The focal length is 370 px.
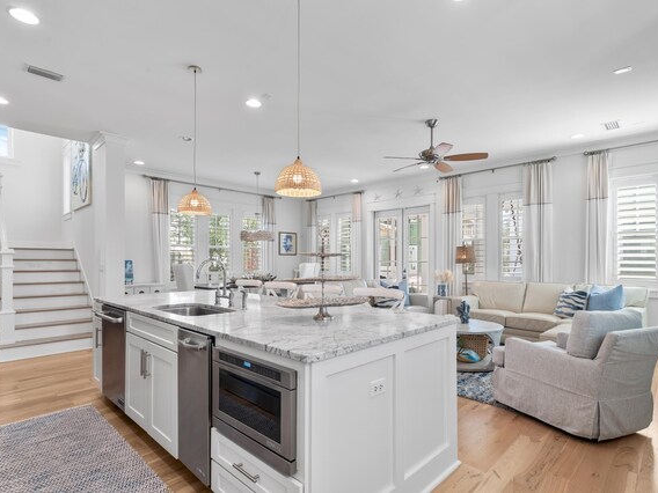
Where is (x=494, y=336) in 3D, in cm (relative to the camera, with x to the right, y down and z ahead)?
(186, 101, 418)

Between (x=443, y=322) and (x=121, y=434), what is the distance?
8.05 ft

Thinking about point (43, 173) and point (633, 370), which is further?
point (43, 173)

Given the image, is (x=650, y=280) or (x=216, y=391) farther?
(x=650, y=280)

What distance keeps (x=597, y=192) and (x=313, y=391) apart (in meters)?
5.74

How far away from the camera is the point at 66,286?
5786 mm

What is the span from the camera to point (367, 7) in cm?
244

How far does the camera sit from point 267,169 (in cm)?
701

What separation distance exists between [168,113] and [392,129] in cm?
272

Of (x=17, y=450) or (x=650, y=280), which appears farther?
(x=650, y=280)

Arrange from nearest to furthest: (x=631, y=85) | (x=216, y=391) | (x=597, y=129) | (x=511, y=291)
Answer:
(x=216, y=391) < (x=631, y=85) < (x=597, y=129) < (x=511, y=291)

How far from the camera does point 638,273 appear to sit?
5132mm

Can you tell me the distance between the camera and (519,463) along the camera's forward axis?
2368 millimetres

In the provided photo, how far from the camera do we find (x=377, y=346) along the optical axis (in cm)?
175

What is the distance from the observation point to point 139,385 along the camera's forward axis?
2.63 meters

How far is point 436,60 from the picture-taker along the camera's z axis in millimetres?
3118

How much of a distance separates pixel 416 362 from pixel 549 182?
5.16m

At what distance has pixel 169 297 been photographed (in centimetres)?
339

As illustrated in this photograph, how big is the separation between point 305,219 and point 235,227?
2.05 m

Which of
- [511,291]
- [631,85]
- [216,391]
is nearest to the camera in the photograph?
[216,391]

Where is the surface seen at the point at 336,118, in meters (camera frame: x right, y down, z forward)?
(0.09, -1.53, 4.42)

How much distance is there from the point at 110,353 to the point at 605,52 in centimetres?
473

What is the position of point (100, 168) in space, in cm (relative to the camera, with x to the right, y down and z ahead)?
(-315, -108, 511)
